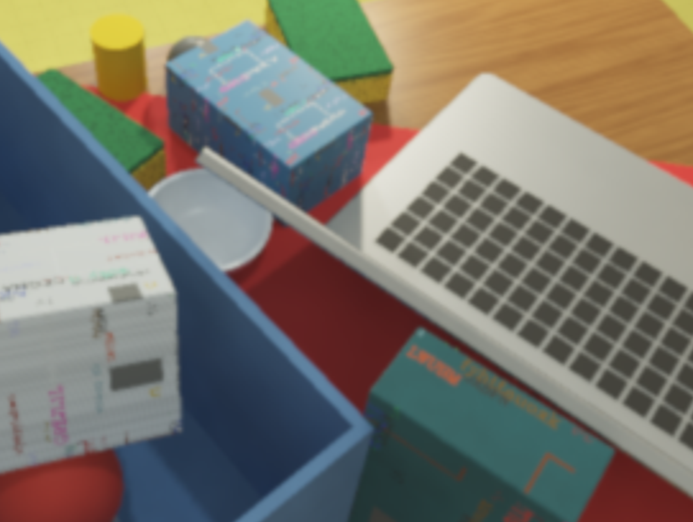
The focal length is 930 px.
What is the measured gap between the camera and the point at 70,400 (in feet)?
1.21

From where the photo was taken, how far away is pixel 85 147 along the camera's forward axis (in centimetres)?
45.2

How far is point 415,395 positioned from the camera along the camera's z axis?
14.50 inches

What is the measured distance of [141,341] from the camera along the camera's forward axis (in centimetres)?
36.9

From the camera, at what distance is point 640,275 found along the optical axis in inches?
25.17

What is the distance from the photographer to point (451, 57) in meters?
0.77

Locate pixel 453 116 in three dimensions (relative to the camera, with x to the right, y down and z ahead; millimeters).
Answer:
(83, -112, 714)

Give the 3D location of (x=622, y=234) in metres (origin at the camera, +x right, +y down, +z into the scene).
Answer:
(0.196, -0.020, 0.661)

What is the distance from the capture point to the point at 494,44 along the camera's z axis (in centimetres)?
78.8

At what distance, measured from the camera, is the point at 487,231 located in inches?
25.56

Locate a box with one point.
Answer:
(267, 116)
